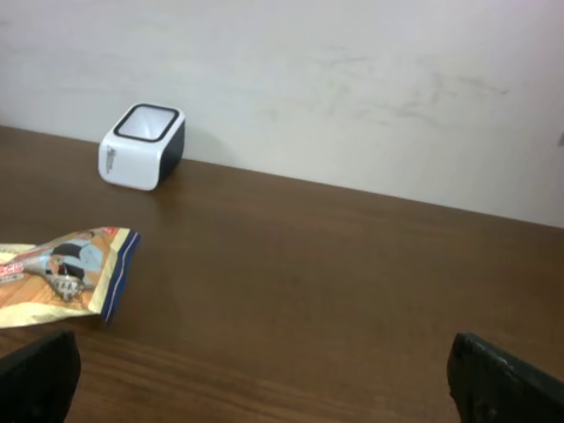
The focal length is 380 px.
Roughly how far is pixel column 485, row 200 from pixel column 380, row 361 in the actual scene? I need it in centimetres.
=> about 41.1 cm
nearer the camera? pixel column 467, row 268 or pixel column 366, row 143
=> pixel column 467, row 268
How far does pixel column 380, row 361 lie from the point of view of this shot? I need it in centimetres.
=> about 32.8 cm
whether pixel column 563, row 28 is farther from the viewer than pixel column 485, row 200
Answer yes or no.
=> no
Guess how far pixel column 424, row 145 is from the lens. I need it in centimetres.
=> about 59.8 cm
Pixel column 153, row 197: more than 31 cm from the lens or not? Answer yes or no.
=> yes
